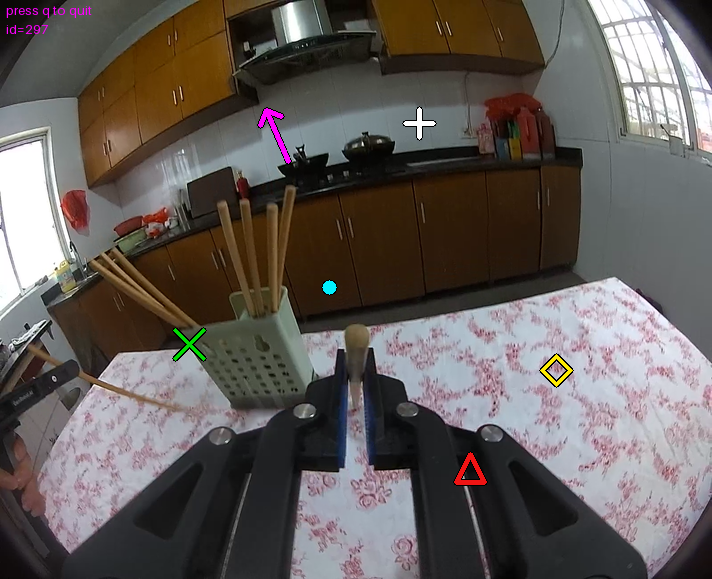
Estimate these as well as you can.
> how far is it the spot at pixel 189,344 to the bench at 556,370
0.453 m
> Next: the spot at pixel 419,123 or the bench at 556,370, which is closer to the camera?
the bench at 556,370
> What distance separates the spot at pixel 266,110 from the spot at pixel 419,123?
1.070 m
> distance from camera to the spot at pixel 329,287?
1.549 m
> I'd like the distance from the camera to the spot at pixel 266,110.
1.543 m
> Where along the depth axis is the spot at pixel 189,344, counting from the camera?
0.270 m
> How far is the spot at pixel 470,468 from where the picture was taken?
0.063 m
